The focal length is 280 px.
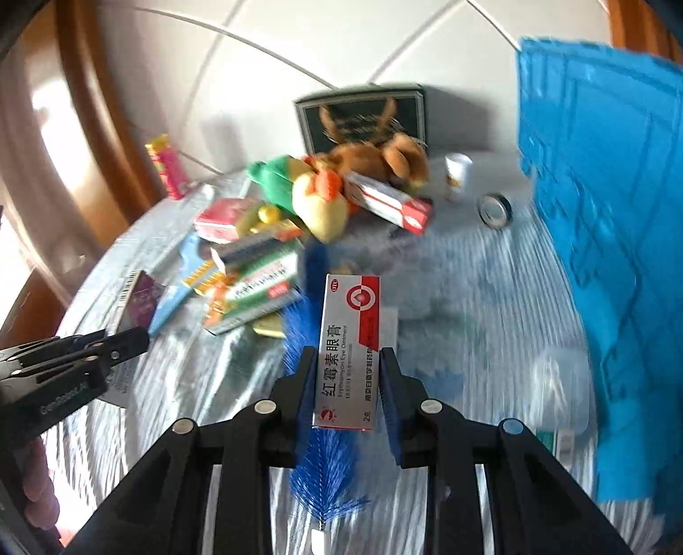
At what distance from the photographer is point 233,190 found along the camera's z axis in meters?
0.639

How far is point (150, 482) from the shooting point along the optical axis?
0.041 metres

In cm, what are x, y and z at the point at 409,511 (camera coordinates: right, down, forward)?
(5.6, 19.3, 16.1)

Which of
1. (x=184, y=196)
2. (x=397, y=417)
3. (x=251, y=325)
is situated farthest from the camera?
(x=184, y=196)

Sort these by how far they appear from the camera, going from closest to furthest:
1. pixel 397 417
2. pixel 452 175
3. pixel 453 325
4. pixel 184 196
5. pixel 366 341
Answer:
pixel 397 417 < pixel 366 341 < pixel 453 325 < pixel 452 175 < pixel 184 196

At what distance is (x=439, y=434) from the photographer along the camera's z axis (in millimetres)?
62

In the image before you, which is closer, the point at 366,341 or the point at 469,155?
the point at 366,341

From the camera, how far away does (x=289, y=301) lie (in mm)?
288

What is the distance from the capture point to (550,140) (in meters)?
0.232

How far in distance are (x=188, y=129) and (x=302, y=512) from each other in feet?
3.086

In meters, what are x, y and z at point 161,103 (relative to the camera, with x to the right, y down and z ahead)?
(-0.566, -0.550, 0.591)

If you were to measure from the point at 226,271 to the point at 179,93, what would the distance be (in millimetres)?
678

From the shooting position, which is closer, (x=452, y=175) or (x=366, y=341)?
(x=366, y=341)

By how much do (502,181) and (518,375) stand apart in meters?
0.426

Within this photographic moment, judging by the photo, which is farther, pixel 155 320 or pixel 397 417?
pixel 155 320

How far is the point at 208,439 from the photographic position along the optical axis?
64 mm

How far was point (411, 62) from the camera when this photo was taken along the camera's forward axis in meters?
0.492

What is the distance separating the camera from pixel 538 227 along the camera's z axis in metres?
0.367

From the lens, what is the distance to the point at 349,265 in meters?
0.374

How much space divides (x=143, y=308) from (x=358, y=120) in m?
0.533

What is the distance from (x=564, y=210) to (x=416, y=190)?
0.779 ft

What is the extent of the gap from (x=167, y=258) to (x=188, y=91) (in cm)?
52.6

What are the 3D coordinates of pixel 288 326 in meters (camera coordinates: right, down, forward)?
(-0.054, 0.050, 0.275)
